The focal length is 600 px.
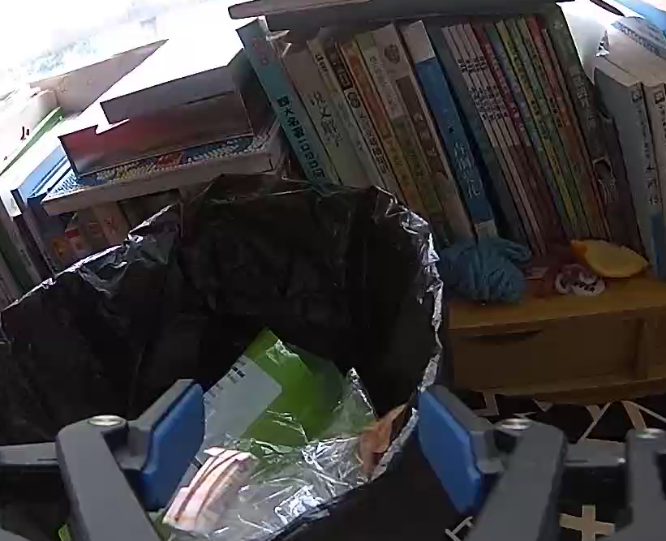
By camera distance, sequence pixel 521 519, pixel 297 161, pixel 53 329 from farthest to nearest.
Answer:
pixel 297 161 → pixel 53 329 → pixel 521 519

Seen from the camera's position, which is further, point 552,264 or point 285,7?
point 552,264

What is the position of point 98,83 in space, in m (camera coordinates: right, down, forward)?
(-0.230, -0.183, 0.542)

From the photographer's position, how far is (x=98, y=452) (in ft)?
0.27

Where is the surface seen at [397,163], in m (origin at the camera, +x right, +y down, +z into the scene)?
(0.045, -0.075, 0.417)

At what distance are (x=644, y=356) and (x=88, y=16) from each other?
24.90 inches

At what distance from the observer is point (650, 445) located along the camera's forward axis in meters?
0.08

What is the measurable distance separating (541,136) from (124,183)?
0.29m

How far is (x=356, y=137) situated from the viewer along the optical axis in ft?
1.33

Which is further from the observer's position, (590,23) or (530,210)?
(530,210)

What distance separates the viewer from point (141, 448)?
0.307 ft

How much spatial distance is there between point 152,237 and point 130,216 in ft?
0.24

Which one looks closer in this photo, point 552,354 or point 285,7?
point 285,7

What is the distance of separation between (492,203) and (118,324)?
0.28 meters

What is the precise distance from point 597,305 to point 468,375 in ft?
0.37

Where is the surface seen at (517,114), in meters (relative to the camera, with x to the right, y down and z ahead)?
(0.126, -0.106, 0.391)

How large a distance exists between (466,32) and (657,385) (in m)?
0.30

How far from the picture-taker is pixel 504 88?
1.253 feet

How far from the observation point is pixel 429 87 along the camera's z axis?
1.265 feet

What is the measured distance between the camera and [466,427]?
101mm

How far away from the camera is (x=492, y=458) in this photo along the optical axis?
9.2 centimetres

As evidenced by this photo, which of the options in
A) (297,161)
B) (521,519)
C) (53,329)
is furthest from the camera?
(297,161)

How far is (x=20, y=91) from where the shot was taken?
53.3 centimetres
